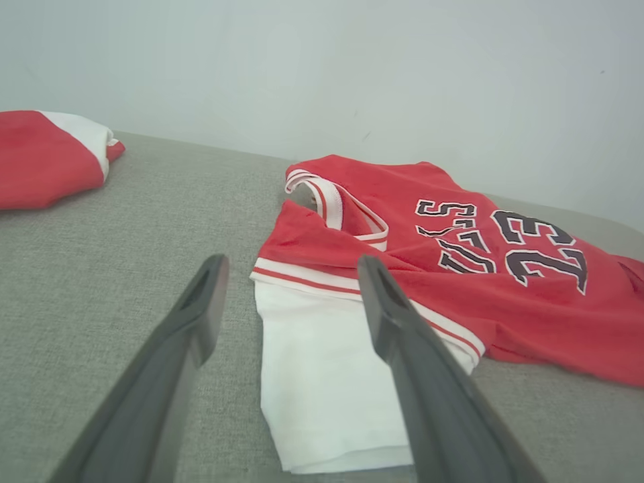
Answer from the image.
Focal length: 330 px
Looking through the camera, the surface at (33,42) is about 44 centimetres away.
The surface at (261,68) and the surface at (331,333) differ in depth, and the closer of them is the surface at (331,333).
The straight-line distance between the surface at (58,238) and the surface at (157,409) is 22 centimetres.
The z-distance from the camera to the surface at (157,409) is 6 centimetres.
The distance from the camera to the surface at (498,366) is 24 centimetres.
